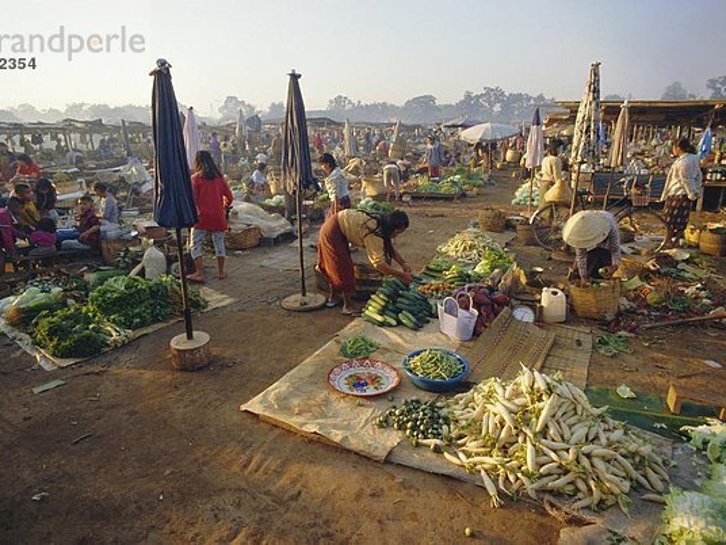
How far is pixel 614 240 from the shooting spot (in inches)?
241

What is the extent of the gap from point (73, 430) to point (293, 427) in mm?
1982

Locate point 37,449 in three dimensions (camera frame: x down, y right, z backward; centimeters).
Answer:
(148, -273, -377)

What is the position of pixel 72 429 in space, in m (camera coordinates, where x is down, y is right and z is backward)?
(1.40, -2.60, -4.03)

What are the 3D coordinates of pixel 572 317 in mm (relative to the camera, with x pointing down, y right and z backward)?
(601, 2772, -6139)

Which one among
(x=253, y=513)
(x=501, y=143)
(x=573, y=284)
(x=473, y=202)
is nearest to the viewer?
(x=253, y=513)

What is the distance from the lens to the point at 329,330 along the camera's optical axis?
236 inches

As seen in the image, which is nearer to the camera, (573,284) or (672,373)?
(672,373)

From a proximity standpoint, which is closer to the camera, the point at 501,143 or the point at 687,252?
the point at 687,252

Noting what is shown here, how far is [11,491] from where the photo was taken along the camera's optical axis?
3312 millimetres

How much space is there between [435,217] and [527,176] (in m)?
10.9

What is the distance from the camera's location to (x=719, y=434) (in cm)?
339

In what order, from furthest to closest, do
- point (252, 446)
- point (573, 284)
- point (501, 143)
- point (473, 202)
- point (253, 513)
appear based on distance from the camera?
point (501, 143) > point (473, 202) > point (573, 284) > point (252, 446) > point (253, 513)

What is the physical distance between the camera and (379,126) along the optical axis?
42.4 metres

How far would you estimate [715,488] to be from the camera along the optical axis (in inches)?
110

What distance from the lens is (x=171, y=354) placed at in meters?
5.15

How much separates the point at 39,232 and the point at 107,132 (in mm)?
21372

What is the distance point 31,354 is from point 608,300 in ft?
23.3

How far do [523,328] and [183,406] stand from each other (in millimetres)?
3849

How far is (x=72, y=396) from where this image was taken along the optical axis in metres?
4.54

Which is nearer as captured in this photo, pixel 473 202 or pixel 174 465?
pixel 174 465

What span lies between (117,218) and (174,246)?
1666 millimetres

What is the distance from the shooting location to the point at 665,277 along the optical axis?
293 inches
